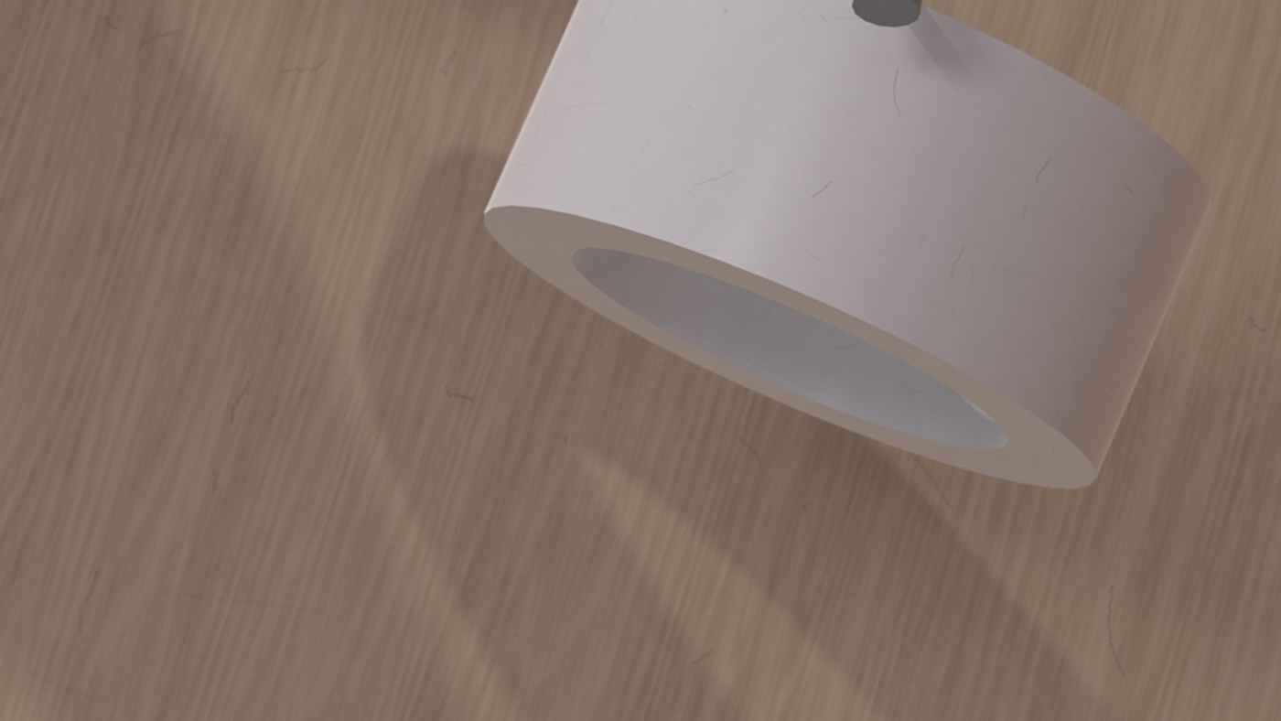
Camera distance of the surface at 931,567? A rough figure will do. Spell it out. nine hundred sixty-nine millimetres
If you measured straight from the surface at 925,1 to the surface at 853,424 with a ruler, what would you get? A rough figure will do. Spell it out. one hundred thirty-one millimetres
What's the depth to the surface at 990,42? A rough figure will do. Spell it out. eight hundred two millimetres
